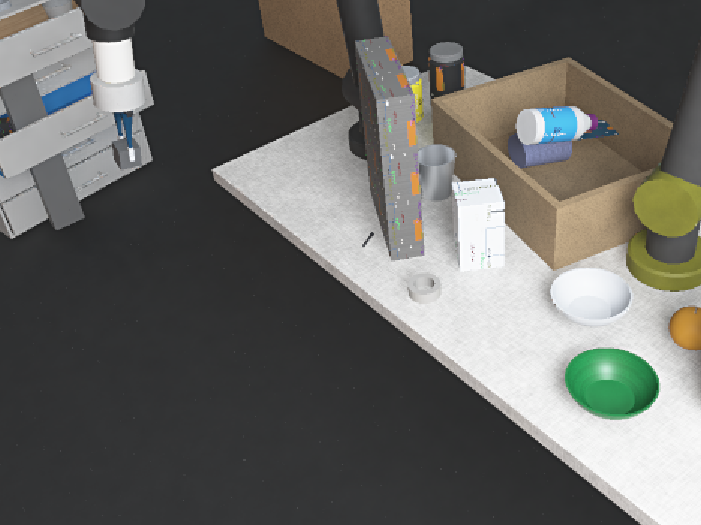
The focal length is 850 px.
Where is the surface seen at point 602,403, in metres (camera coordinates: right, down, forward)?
(0.331, 0.184, 1.116)

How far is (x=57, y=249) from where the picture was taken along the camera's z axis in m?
2.630

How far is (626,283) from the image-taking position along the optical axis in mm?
1239

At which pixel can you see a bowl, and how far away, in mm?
[590,296], 1272 mm

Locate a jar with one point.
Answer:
(447,69)

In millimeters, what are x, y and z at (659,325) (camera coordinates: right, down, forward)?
(444, 90, 1218)

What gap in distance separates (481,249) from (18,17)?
1864 mm

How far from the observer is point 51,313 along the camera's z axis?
7.865 feet

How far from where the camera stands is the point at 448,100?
155.0 centimetres

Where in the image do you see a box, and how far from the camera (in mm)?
(391, 147), 1253 mm

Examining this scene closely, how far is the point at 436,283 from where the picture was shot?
1308mm

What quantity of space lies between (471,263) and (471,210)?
0.106 metres

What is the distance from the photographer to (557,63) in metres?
1.608

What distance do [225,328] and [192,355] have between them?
11.8 cm

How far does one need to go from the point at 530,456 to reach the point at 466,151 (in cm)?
74.6

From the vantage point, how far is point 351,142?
64.43 inches

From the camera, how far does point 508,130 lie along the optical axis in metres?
1.648
